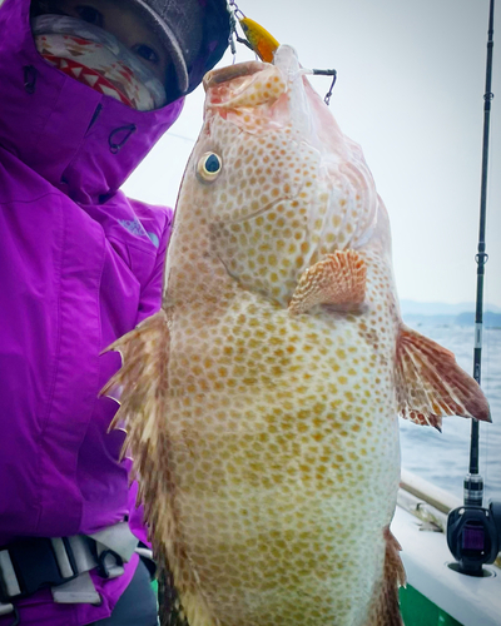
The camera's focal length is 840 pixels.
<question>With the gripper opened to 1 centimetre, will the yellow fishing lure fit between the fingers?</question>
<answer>No</answer>
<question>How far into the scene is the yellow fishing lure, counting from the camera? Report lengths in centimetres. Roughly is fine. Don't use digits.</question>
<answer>Ninety-seven centimetres</answer>
